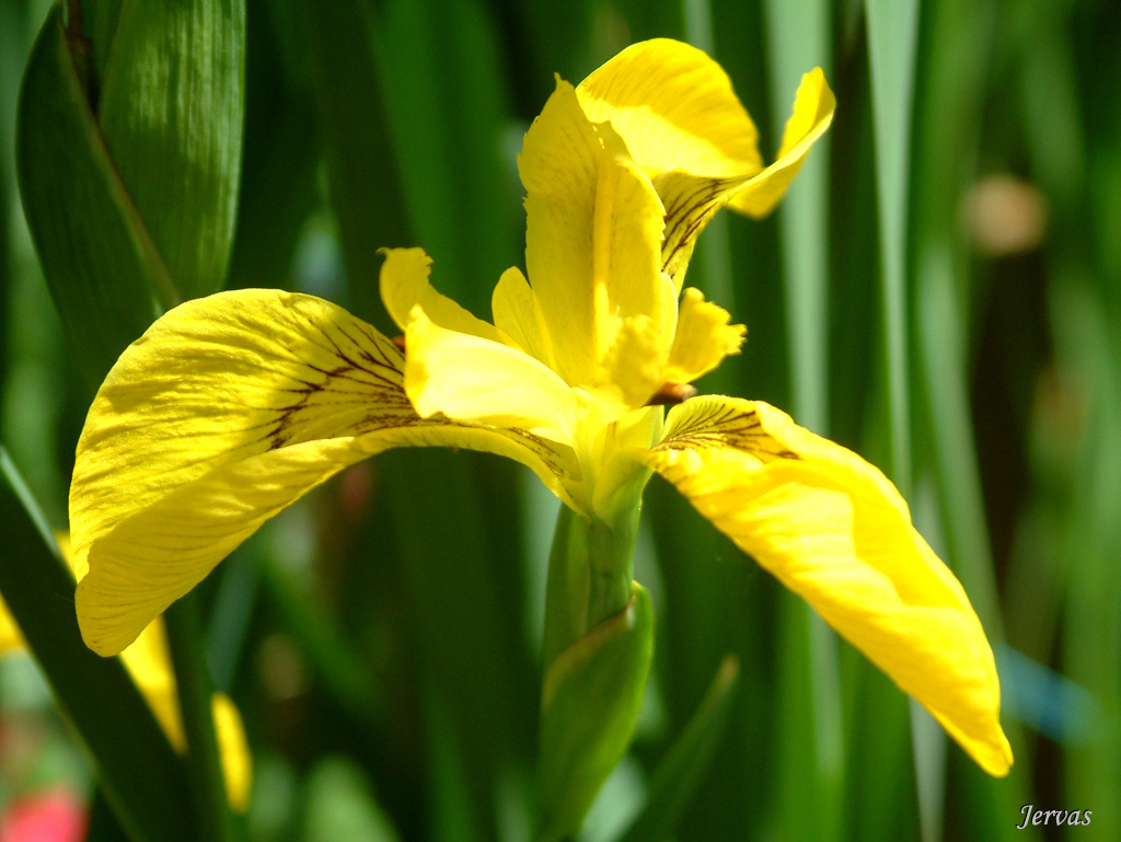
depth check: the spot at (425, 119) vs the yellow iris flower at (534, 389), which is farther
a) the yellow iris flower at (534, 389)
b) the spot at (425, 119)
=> b
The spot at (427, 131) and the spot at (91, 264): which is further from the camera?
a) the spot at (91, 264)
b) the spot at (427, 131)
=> b
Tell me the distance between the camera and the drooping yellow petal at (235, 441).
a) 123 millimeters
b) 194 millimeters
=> a
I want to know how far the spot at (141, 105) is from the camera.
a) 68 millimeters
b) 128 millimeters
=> b
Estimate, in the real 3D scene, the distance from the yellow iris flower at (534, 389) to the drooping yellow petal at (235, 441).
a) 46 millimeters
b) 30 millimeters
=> b
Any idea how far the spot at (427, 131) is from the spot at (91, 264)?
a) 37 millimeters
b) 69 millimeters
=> b
